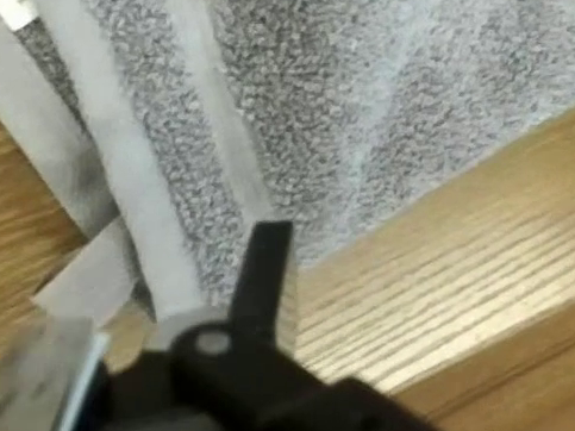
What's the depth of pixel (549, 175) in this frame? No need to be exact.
Roughly 0.28 meters.
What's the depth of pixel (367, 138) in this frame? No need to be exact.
Roughly 0.24 meters.
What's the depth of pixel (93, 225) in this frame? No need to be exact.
Roughly 0.24 meters.
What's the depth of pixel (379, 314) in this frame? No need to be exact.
Roughly 0.28 meters.
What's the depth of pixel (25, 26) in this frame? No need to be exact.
Roughly 0.21 meters.
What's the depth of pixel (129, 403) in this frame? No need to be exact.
Roughly 0.12 meters.
